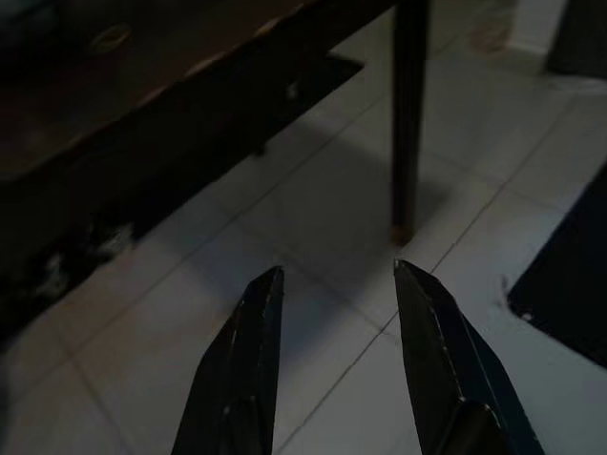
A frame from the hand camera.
Operator: Would you say pixel (115, 34) sits under 90 cm away from the camera?
Robot: yes
Operator: How far off is pixel (325, 379) from whoever took this picture (cm)? Just the number.
Robot: 76.5
Operator: From this vantage point, how far off is pixel (192, 96) (cm)? Just the number.
Robot: 32.7
Operator: Pick the farther one: pixel (21, 434) or pixel (110, 143).
Robot: pixel (21, 434)
